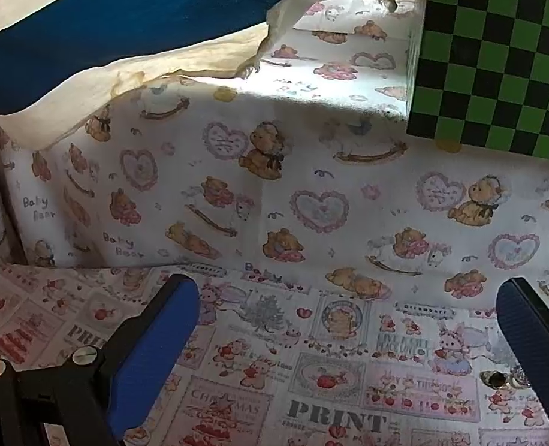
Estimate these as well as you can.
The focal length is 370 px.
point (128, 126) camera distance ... 23.8 centimetres
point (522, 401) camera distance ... 17.7 centimetres
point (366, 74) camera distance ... 23.7 centimetres
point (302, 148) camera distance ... 20.9 centimetres
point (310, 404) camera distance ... 19.4 centimetres
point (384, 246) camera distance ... 23.1 centimetres
